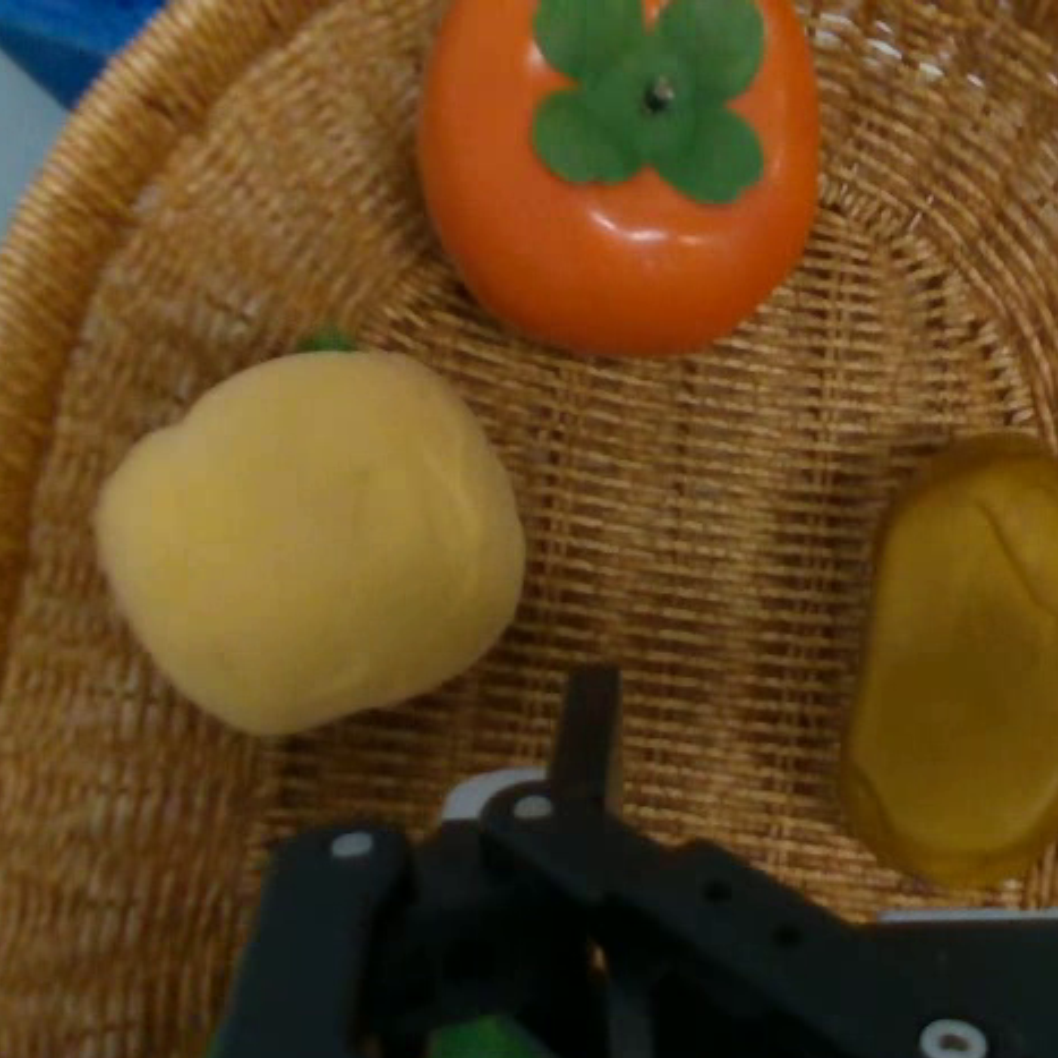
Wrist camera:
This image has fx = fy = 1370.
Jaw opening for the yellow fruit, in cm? roughly 7.6 centimetres
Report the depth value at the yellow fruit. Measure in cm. roughly 25.1 centimetres
